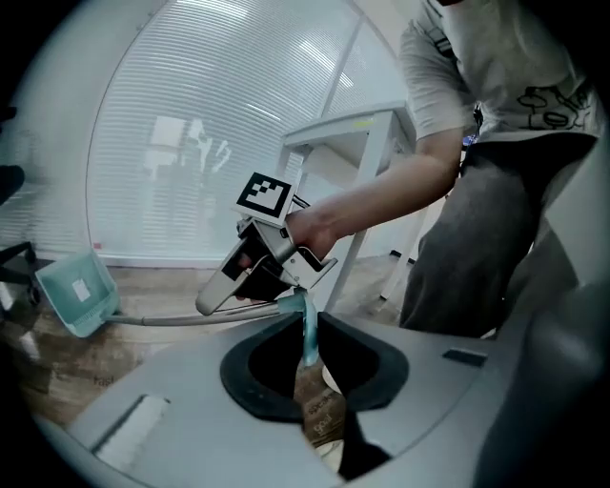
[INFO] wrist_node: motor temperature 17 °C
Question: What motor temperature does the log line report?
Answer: The log reports a motor temperature of 17 °C.

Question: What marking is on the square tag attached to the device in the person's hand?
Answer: The tag has a blocky black-and-white pattern inside a black square border.

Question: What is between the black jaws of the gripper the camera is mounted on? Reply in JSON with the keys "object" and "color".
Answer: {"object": "end of a long handle", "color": "light blue"}

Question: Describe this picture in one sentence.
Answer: In a fisheye view of a room with window blinds, a person in a white T-shirt holds a metal hand-held device near a gripper's black jaws, with a light blue dustpan-like object on the floor to the left.

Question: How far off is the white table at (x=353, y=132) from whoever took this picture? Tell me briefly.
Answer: Somewhere near 12.8 in.

